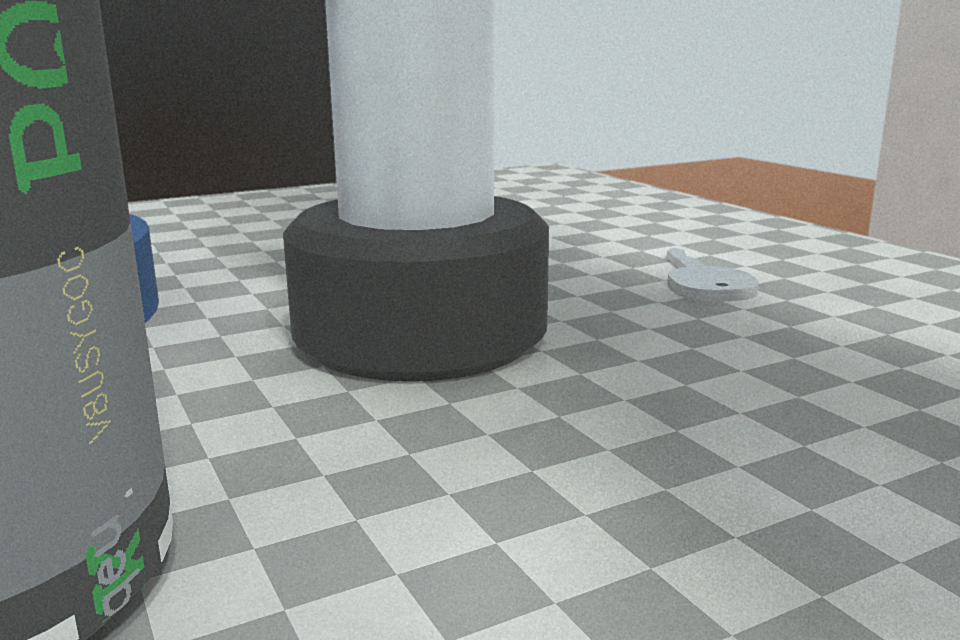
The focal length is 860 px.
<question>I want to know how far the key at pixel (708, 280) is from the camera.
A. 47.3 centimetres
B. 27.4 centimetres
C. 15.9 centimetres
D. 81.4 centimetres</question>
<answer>B</answer>
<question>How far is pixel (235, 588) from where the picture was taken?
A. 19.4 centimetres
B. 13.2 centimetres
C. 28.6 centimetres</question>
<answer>B</answer>
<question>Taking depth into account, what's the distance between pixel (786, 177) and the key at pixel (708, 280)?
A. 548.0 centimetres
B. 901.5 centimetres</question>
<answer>A</answer>
